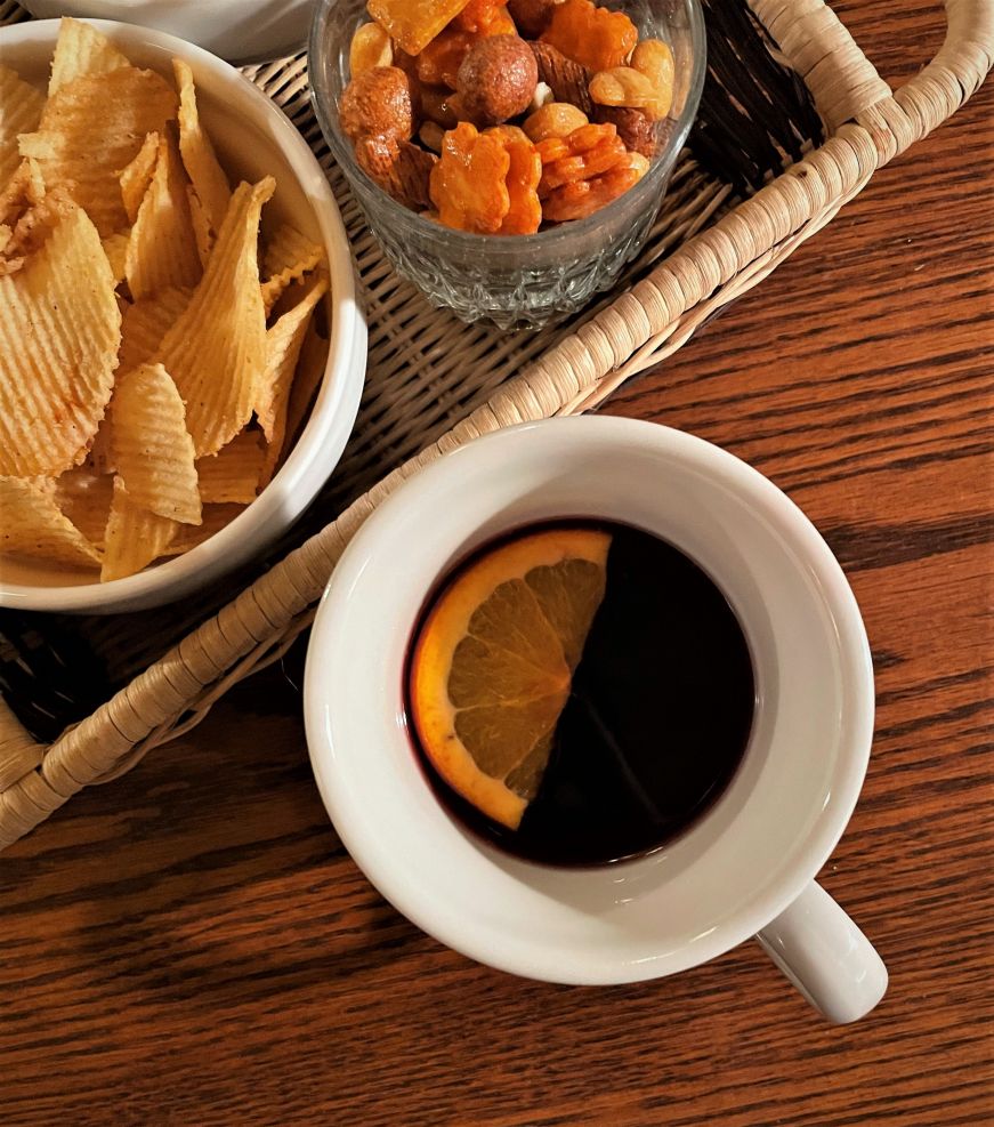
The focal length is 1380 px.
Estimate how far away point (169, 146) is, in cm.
29.2
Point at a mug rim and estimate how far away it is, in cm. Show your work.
Location: (372, 804)
Edges: (308, 745), (870, 667)
Size in pixels = √((870 - 308)² + (745 - 667)²) = 567 px
Actual size ≈ 9.6 cm
Depth = focal length · actual size / size in pixels = 1380 · 9.6 / 567 = 23.4 cm
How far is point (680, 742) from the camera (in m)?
0.274
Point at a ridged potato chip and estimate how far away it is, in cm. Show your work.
Location: (224, 329)
Edges: (201, 457), (247, 185)
Size in pixels = √((247 - 201)² + (457 - 185)²) = 276 px
Actual size ≈ 5.5 cm
Depth = focal length · actual size / size in pixels = 1380 · 5.5 / 276 = 27.5 cm
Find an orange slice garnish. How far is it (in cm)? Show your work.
Location: (506, 663)
Edges: (460, 794), (551, 529)
Size in pixels = √((551 - 460)² + (794 - 529)²) = 280 px
Actual size ≈ 5.5 cm
Depth = focal length · actual size / size in pixels = 1380 · 5.5 / 280 = 27.1 cm
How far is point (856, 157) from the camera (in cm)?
27.0
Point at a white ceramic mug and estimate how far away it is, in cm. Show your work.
Location: (716, 850)
Edges: (396, 493), (875, 1000)
Size in pixels = √((875 - 396)² + (1000 - 493)²) = 697 px
Actual size ≈ 12.2 cm
Depth = focal length · actual size / size in pixels = 1380 · 12.2 / 697 = 24.2 cm
